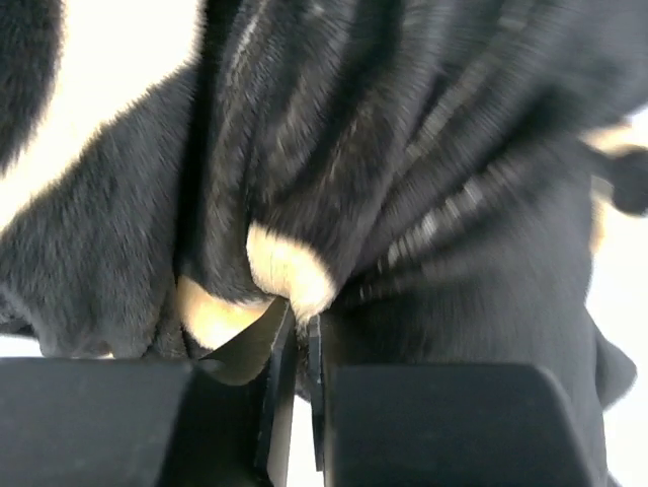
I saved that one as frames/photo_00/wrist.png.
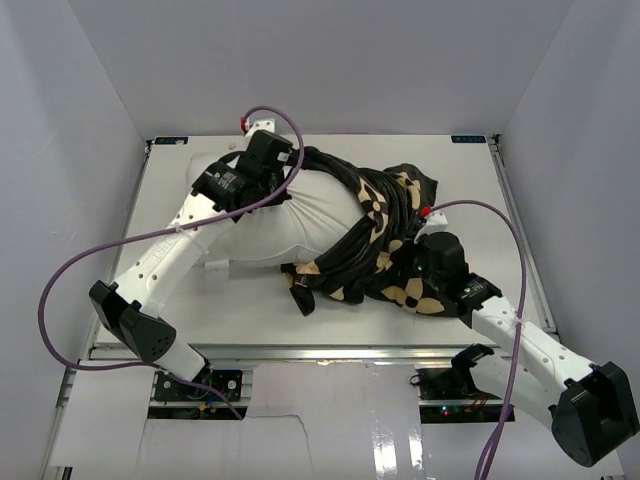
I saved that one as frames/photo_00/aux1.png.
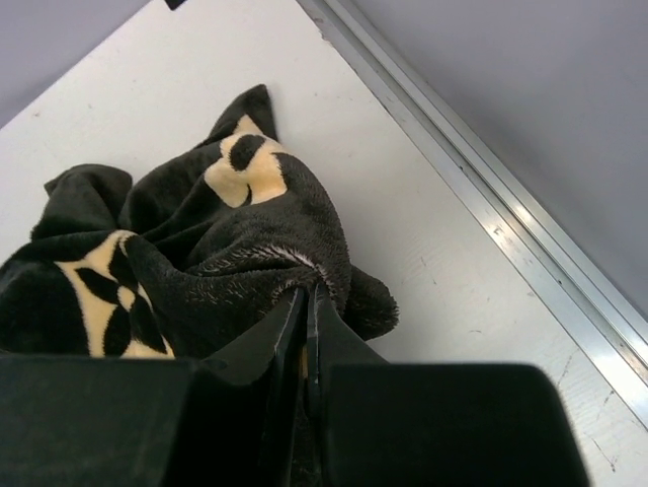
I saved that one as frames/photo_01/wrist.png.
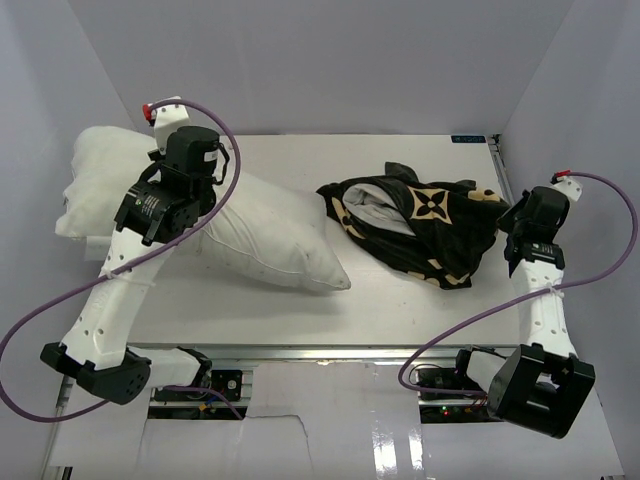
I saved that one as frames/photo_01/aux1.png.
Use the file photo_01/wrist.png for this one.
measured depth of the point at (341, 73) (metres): 0.37
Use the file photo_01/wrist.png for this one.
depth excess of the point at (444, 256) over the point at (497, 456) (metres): 0.29
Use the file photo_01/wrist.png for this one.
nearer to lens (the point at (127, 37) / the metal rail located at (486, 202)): metal rail located at (486, 202)
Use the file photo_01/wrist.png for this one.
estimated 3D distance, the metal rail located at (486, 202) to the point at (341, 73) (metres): 0.18
